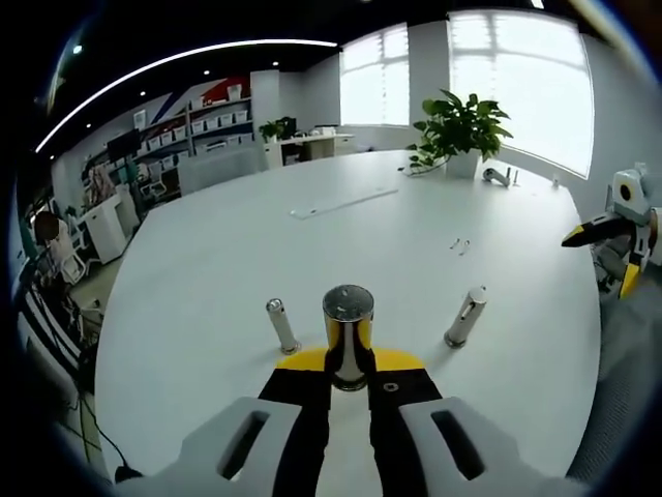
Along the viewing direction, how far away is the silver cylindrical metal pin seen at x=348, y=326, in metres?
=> 0.079 metres
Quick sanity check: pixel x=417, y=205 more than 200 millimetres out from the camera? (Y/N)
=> Y
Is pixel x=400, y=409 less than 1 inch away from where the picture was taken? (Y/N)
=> N
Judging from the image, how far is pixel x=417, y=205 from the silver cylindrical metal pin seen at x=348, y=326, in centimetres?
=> 46.1 centimetres
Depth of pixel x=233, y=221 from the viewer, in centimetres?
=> 45.0 centimetres
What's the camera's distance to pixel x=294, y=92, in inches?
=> 163.7 inches
